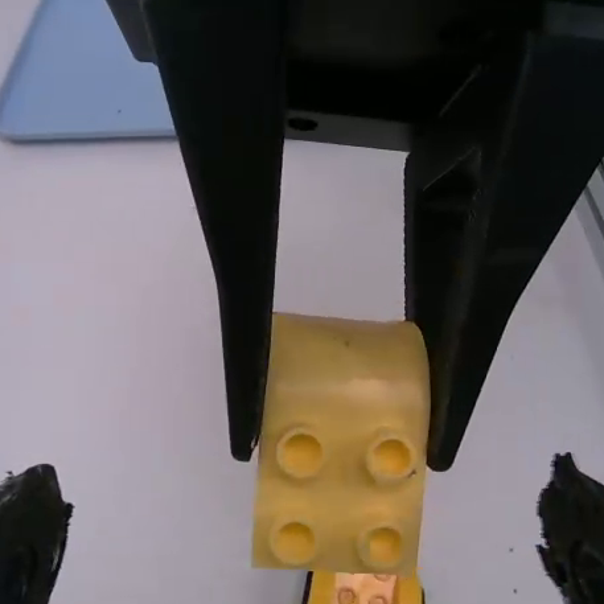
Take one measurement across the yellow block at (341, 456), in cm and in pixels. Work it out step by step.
Actual span ~ 4.7 cm
Opposite edges: (334, 571), (351, 320)
Span in pixels = sqrt((351 - 334)**2 + (571 - 320)**2) = 252 px
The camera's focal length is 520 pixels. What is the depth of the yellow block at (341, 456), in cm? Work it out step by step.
Depth = focal length * actual span / span in pixels = 520 * 4.7 / 252 = 9.7 cm
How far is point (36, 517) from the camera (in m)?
0.084
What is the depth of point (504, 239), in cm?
8.2
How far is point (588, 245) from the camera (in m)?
0.408
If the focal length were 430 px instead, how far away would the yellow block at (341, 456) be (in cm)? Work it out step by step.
Depth = focal length * actual span / span in pixels = 430 * 4.7 / 252 = 8.0 cm
